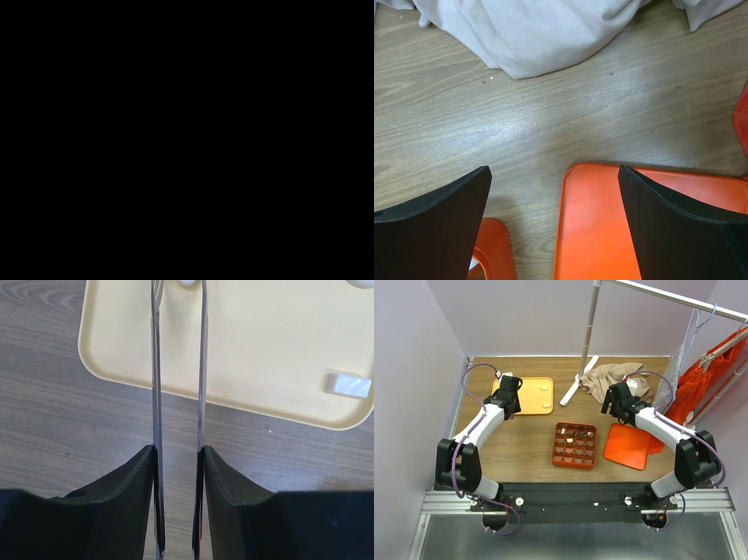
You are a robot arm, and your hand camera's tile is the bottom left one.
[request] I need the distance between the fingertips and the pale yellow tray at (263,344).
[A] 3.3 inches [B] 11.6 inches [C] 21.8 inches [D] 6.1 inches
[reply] D
